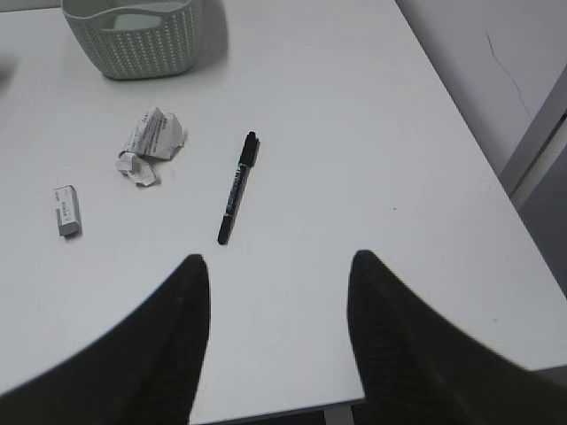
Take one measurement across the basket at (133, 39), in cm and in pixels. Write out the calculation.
Physical size ~ 13.0 cm
Opposite edges: (77, 39), (198, 39)
Apparent size = 198 - 77 = 121 px
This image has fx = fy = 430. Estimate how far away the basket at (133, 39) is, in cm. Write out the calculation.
Distance = focal length * physical size / apparent size = 430 * 13.0 / 121 = 46.2 cm
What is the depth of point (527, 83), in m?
0.425
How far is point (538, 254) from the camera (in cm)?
37.5
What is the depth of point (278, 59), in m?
0.548
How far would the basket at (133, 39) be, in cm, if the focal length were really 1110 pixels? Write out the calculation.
Distance = focal length * physical size / apparent size = 1110 * 13.0 / 121 = 119.3 cm
